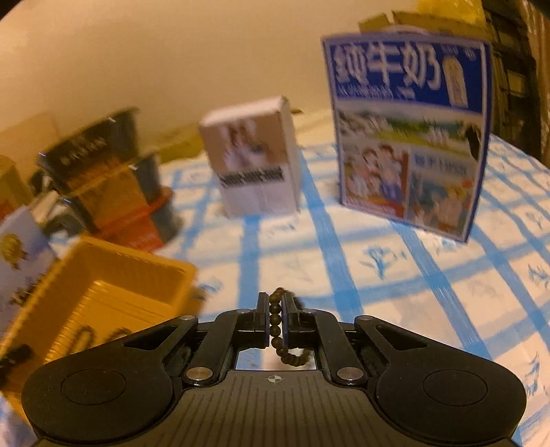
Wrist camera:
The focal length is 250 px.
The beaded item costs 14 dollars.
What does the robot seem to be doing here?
The gripper seems to be reaching for a small dark beaded item on the table.
If I drew a straight line from the tray at (113, 275) to the spot at (95, 184), how long would it be? Roughly is fine. Don't use digits.
one hundred forty-six millimetres
Say which is more distant from the camera: the spot at (327, 173) or the tray at (113, 275).
the spot at (327, 173)
Distance of the spot at (321, 107) from the lens? Roughly is fine. Don't use digits.
one thousand ninety-three millimetres
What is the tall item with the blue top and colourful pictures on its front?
It looks like a printed box standing on the table.
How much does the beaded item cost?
14 dollars
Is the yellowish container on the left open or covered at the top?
Open at the top
